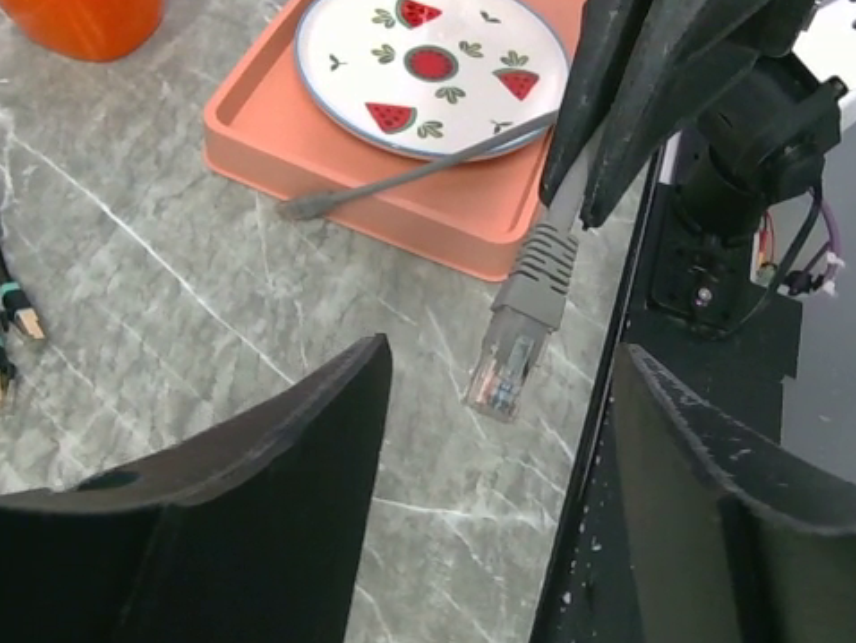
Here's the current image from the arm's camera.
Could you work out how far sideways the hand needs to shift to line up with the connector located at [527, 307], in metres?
Right by 0.006 metres.
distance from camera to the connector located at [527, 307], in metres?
0.143 metres.
